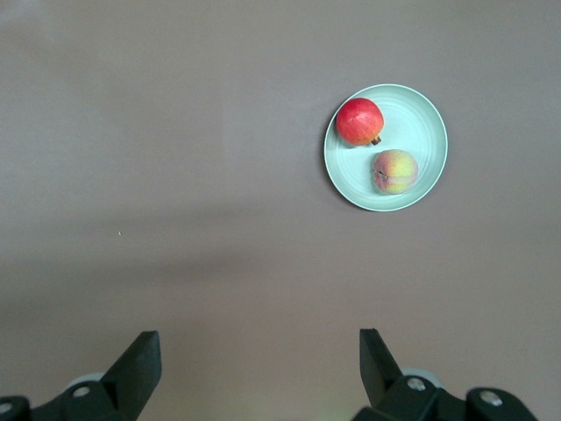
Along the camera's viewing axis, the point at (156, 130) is 602 millimetres out.
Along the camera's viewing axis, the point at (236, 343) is 668 millimetres out.
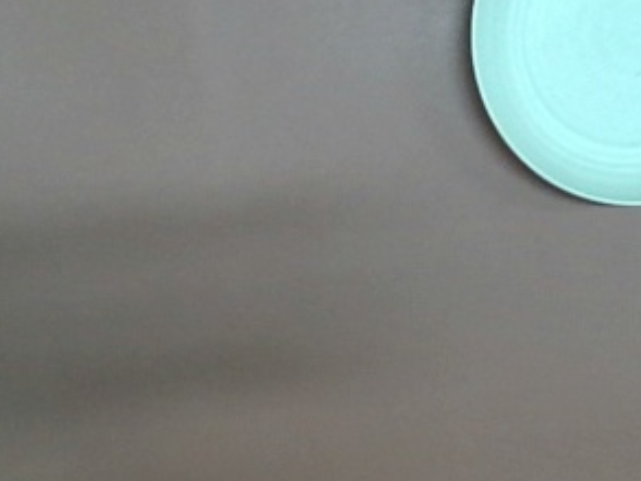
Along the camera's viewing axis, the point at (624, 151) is 565 millimetres out.
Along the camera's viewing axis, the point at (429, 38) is 568 millimetres out.
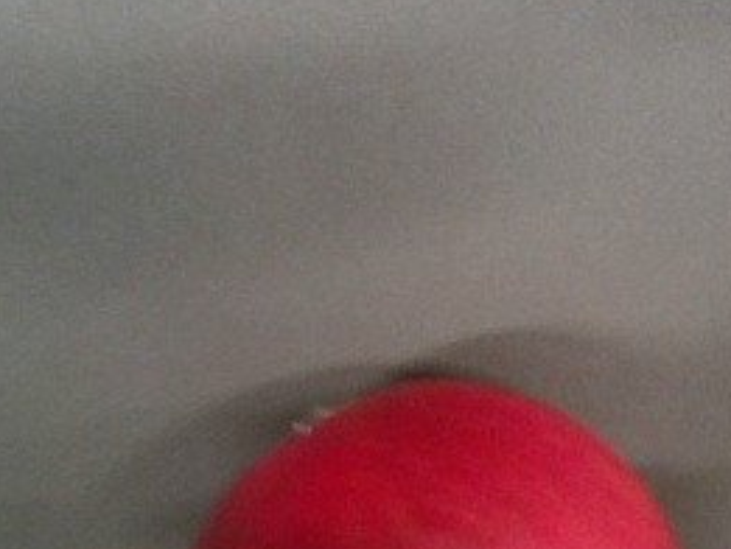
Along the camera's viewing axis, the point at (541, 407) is 153 millimetres out.
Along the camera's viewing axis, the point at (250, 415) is 180 millimetres out.
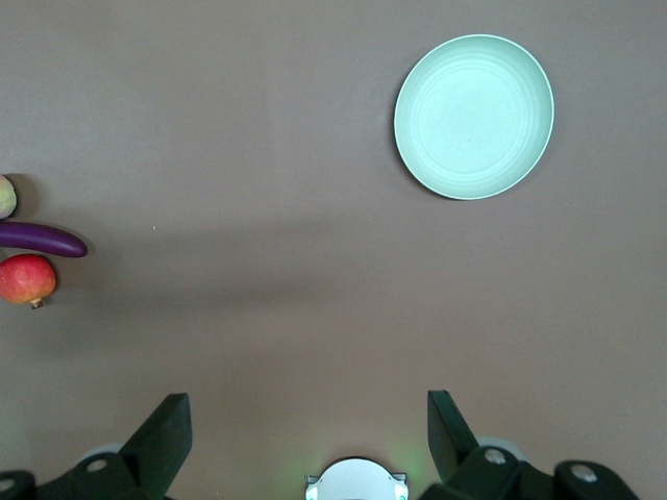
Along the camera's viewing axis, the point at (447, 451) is 122 millimetres out.
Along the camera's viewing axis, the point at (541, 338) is 658 millimetres out.
